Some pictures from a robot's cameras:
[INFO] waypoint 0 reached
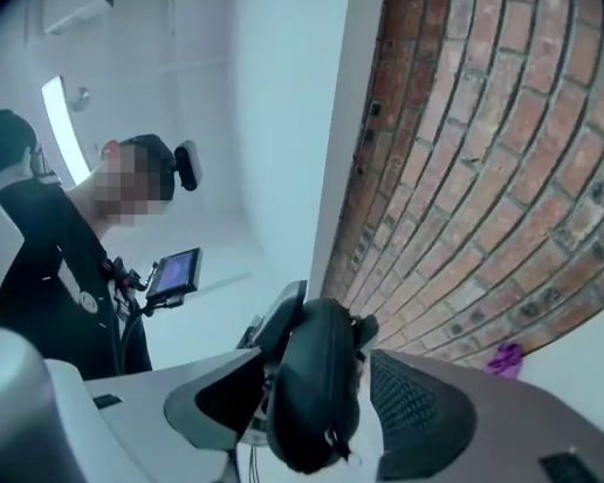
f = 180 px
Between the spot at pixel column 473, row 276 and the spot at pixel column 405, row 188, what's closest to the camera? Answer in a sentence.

The closer one is the spot at pixel column 473, row 276.

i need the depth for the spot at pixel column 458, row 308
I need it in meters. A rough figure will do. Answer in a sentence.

I'd say 0.33 m.

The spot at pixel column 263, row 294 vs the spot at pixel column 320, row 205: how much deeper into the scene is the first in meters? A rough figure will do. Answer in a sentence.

I'd say 0.97 m.

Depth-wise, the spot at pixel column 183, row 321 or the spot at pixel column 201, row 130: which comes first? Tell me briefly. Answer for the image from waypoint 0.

The spot at pixel column 183, row 321, it seems.

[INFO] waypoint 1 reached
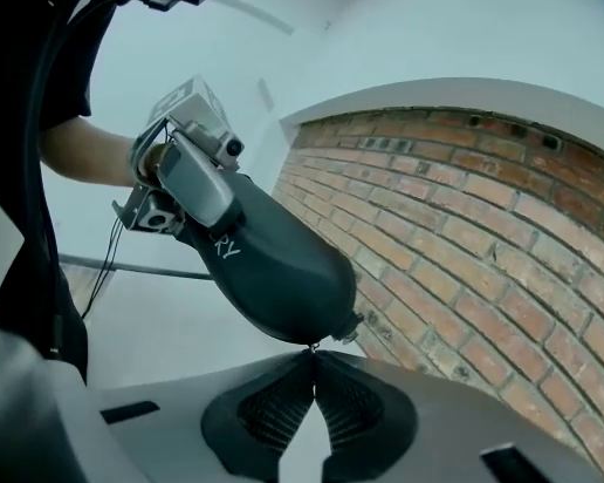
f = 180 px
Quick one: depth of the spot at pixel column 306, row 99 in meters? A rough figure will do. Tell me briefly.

About 0.78 m.

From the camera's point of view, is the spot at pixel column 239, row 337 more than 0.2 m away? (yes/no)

Yes.

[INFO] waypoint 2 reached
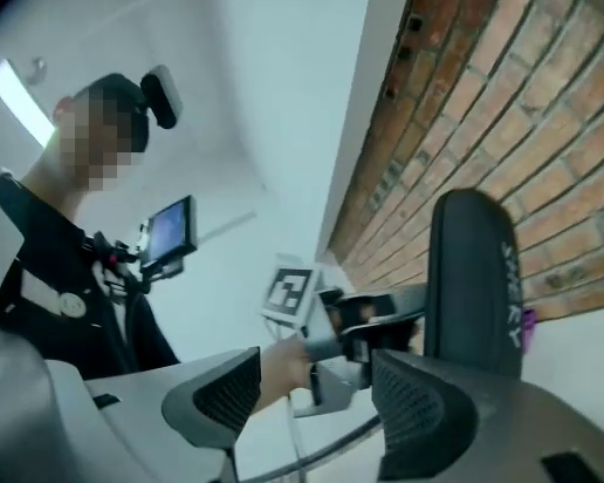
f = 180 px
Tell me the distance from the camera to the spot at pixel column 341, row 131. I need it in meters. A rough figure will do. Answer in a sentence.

I'd estimate 0.43 m.

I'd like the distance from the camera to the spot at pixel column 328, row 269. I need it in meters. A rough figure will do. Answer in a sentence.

The camera is 1.28 m from the spot at pixel column 328, row 269.

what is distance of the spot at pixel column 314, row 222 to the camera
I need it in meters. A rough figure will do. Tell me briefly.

Roughly 0.92 m.

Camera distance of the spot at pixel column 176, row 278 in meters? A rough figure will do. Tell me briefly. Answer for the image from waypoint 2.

1.38 m from the camera.

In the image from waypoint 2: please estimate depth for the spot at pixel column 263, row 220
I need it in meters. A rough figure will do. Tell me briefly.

Approximately 1.60 m.

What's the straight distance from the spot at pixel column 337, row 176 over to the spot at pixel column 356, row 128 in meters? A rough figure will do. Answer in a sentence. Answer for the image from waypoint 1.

That's roughly 0.22 m.

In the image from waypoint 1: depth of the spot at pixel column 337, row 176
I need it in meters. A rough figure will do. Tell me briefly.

Depth: 0.69 m.

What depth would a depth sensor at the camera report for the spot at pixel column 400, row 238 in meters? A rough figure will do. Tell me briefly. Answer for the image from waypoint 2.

About 0.59 m from the camera.

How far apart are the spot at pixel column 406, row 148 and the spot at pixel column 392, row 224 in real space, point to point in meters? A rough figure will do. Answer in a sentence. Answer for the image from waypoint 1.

I'd say 0.24 m.

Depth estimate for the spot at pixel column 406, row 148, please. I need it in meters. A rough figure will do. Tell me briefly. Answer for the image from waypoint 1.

Maybe 0.45 m.

